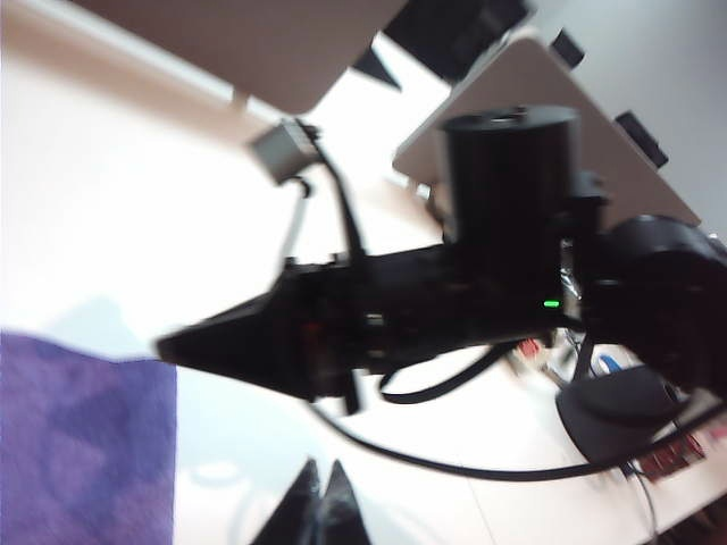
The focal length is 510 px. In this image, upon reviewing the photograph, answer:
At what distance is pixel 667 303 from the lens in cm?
22.8

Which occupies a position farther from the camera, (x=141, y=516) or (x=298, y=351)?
(x=141, y=516)

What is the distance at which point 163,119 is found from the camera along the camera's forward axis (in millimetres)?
606

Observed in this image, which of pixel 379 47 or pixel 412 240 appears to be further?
pixel 379 47

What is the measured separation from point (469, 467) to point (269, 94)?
0.570 m

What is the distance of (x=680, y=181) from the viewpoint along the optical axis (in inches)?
179.17

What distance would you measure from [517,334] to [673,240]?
82 mm

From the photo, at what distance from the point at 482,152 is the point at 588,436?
30.34 inches

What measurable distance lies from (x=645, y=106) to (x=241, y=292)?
504.8 cm

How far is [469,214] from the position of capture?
245 millimetres

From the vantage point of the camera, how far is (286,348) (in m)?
0.249

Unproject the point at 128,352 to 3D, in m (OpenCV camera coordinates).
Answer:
(-0.195, 0.063, 0.413)

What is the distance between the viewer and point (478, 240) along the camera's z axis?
0.808 ft

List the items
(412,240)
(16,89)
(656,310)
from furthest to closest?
(412,240)
(16,89)
(656,310)

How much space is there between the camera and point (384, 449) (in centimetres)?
53.1

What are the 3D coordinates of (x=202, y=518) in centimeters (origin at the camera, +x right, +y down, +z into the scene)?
(-12.5, 17.9, 37.9)

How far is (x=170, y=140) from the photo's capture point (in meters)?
0.596
